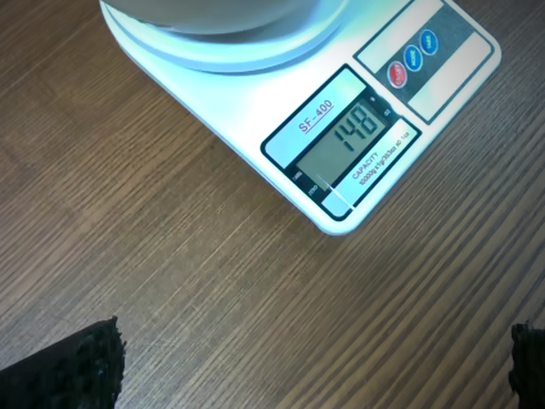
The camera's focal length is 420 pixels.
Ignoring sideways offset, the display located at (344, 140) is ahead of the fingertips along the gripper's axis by 5.3 inches.
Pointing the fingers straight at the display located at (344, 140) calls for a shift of 0.4 inches right and 0.2 inches up.
